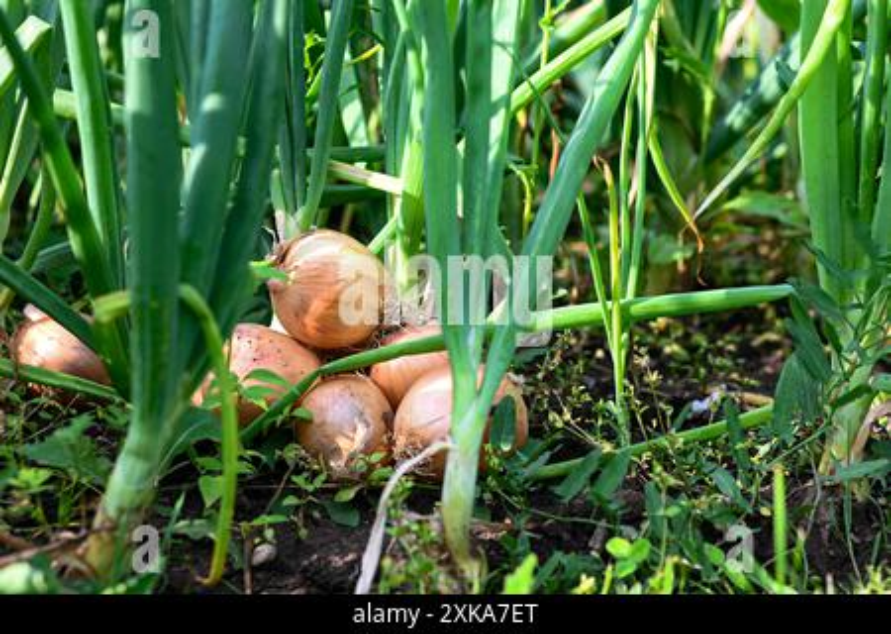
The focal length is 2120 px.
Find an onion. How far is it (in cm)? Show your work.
Pixel: (436, 419)
Edge pixels: (393, 426), (525, 405)
Apparent size = √((525 − 393)² + (426 − 405)²) = 134 px
True size ≈ 7.5 cm
Depth = focal length × true size / apparent size = 2120 × 7.5 / 134 = 118.7 cm
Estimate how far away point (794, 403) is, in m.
1.189
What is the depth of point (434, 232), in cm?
110.3
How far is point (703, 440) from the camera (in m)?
1.239
